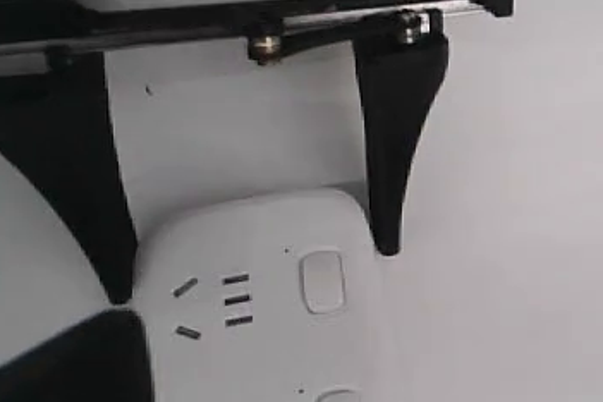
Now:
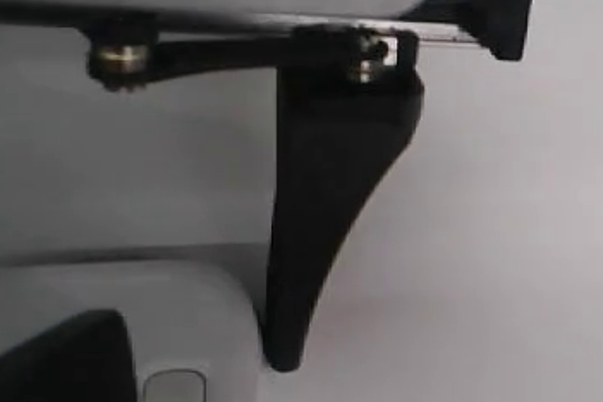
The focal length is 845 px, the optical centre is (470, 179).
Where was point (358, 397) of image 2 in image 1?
[443, 271]
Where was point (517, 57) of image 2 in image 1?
[509, 13]
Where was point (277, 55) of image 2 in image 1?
[352, 32]
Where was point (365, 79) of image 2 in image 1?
[410, 41]
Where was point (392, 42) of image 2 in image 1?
[425, 16]
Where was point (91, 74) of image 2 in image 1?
[250, 58]
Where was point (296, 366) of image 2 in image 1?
[398, 249]
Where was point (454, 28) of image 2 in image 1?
[465, 1]
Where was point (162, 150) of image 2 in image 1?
[285, 126]
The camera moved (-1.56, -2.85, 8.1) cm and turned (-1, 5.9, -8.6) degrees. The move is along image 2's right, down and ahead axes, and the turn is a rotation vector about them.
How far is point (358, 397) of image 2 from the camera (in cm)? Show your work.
In image 1: (443, 271)
Lens distortion: small
With the camera's turn undone = (443, 271) rotated by (1, -5.9, 8.6) degrees = (343, 245)
Parallax in y = 245 − 397 = -152 px
Pixels from centre = 245 − 179 = 66 px
Depth = (focal length × move down − pixels from centre × move ahead) / parallax = (845 × (-2.85) − 66 × 8.1) / (-152) = (-2408.25 − 534.6) / (-152) = -2942.85 / (-152) = 19.4 cm
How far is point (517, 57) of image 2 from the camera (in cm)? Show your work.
In image 1: (509, 13)
Lens distortion: small
With the camera's turn undone = (509, 13) rotated by (1, -5.9, 8.6) degrees = (448, -1)
Parallax in x = 448 − 517 = -69 px
Pixels from centre = 448 − 470 = -22 px
Depth = (focal length × move right − pixels from centre × move ahead) / parallax = (845 × (-1.56) − (-22) × 8.1) / (-69) = (-1318.2 − (-178.2)) / (-69) = -1140 / (-69) = 16.5 cm
